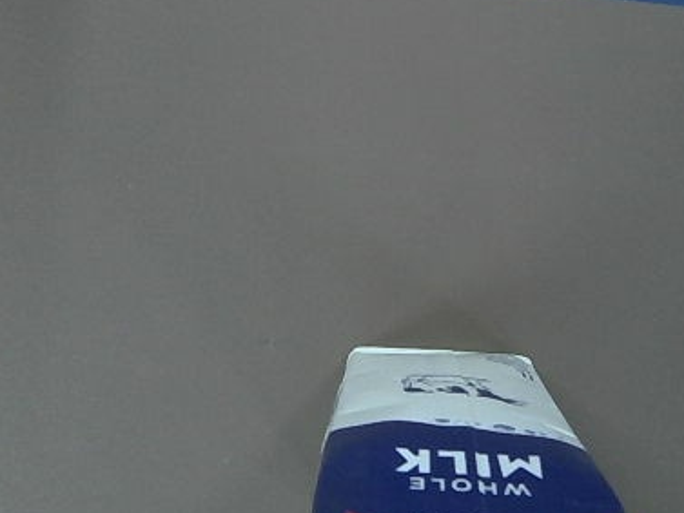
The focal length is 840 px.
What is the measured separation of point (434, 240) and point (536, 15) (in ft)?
0.330

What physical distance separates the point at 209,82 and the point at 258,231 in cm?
6.3

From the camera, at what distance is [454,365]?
1.018 ft

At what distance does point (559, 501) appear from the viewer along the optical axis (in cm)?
20.0

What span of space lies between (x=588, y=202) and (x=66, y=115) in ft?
0.703

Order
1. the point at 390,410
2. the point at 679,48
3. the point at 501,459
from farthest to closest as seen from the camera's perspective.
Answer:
the point at 679,48 > the point at 390,410 > the point at 501,459

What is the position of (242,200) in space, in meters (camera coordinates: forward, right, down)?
(0.346, -0.040, -0.023)

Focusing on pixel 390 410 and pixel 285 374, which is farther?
pixel 285 374

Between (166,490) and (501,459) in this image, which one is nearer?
(501,459)

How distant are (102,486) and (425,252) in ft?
0.529

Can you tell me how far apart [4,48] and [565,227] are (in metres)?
0.237

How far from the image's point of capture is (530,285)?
1.120 ft

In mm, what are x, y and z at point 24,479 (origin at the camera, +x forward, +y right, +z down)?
(361, -127, 89)

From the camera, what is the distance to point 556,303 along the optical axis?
34.1 centimetres

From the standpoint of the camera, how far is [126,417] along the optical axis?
356mm

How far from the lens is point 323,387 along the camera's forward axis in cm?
35.0

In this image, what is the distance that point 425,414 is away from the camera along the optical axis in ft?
0.797

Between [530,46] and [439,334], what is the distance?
123mm

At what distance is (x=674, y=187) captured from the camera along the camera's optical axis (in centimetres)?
33.4

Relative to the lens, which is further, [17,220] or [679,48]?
[17,220]

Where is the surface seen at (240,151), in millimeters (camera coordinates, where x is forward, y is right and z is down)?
(345, -41, -43)

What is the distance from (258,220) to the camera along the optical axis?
0.346 m

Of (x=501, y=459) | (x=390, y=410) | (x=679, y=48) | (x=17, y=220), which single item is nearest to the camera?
(x=501, y=459)
